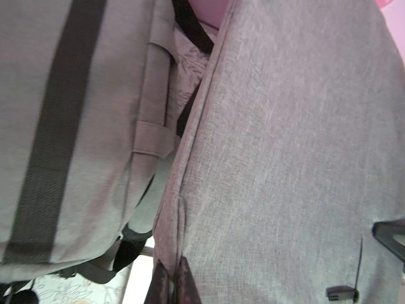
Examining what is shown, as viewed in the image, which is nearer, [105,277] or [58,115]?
[58,115]

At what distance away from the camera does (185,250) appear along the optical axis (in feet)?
0.35

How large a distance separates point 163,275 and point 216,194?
0.05 m

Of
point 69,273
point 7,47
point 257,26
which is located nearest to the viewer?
point 257,26

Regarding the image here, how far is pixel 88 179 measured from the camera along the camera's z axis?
17.2cm

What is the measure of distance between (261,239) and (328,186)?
0.09 metres

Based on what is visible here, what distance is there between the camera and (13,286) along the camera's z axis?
0.14 metres

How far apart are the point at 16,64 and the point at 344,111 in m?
0.32

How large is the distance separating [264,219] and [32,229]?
200 mm

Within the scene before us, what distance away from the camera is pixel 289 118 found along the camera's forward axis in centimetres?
14.5

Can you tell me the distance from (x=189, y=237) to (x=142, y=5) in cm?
28.3

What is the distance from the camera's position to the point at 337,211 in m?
0.19

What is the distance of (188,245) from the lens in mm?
107

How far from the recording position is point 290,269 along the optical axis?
0.15 m

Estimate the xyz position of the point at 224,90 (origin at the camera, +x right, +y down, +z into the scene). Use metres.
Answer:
(0.012, -0.033, 0.110)

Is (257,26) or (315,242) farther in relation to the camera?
(315,242)

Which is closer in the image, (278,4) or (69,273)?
(278,4)

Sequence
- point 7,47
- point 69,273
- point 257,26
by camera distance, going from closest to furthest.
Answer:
point 257,26
point 7,47
point 69,273

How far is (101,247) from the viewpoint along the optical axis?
0.557ft

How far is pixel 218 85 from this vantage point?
0.355 feet

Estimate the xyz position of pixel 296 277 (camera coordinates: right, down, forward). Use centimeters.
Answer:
(7.3, 9.5, 15.3)

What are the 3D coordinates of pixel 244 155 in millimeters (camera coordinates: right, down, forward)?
(25, 3, 120)
